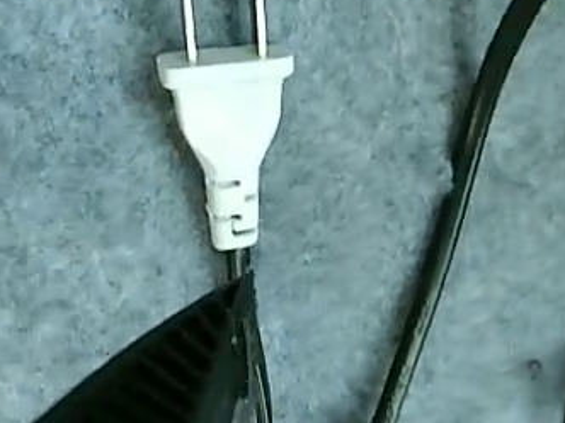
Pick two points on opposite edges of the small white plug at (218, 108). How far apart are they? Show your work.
Physical size ≈ 1.9 cm
Opposite edges: (180, 120), (282, 88)
Size in the image = √((282 - 180)² + (120 - 88)²) = 107 px
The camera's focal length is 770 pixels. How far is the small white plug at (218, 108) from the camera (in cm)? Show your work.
Depth = focal length × physical size / size in the image = 770 × 1.9 / 107 = 13.7 cm
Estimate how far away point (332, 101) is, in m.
0.15
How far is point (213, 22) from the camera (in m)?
0.14
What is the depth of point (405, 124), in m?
0.15
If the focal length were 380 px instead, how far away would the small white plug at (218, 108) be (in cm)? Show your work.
Depth = focal length × physical size / size in the image = 380 × 1.9 / 107 = 6.7 cm
